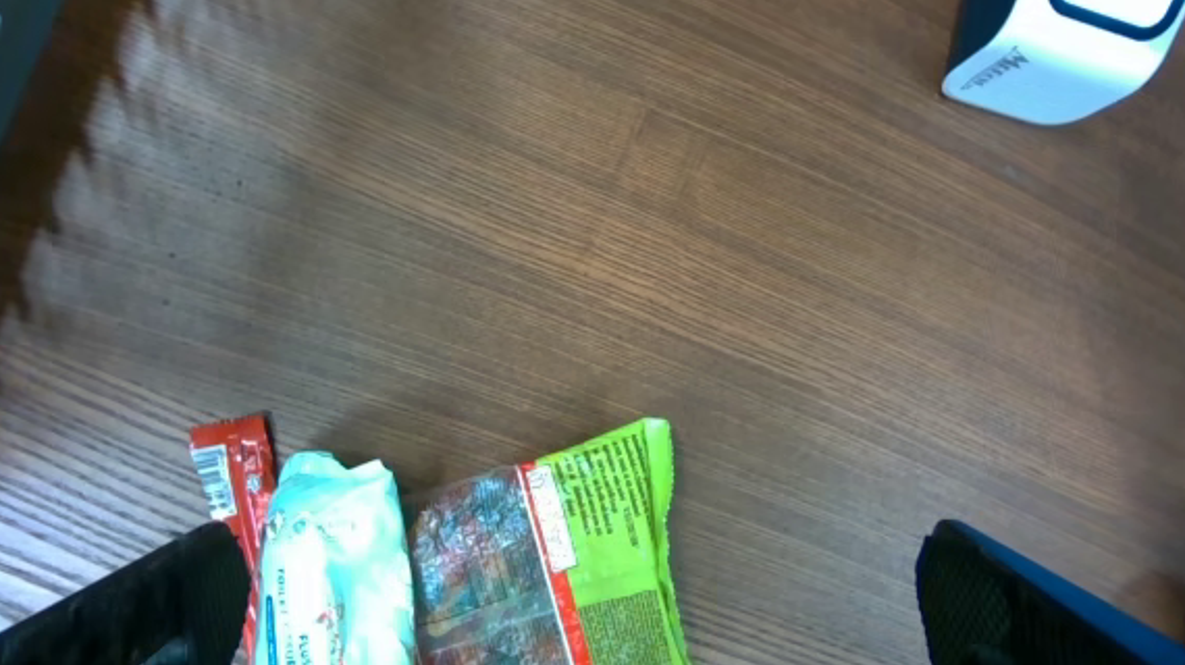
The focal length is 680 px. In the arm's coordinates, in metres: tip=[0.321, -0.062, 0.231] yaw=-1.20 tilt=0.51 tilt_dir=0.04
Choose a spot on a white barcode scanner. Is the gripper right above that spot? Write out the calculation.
White barcode scanner: at (1071, 17)
Going straight down, the gripper lands at: (496, 402)
Gap right in the picture ≈ 0.269 m
Gap up in the picture ≈ 0.188 m
Picture right, in the arm's axes = (cos(yaw), sin(yaw)) = (cos(-1.20), sin(-1.20)) = (0.362, -0.932)
Picture up, in the arm's axes = (-sin(yaw), cos(yaw)) = (0.932, 0.362)
Move = gap right × picture right + gap up × picture up = 0.269 × (0.362, -0.932) + 0.188 × (0.932, 0.362) = (0.273, -0.183) m
Goal = tip + move = (0.321, -0.062) + (0.273, -0.183) = (0.594, -0.245) m
Distance to move = √(0.273² + (-0.183)²) = 0.329 m
Lined up (within 0.02 m)? 0.329 ≥ 0.02, so no
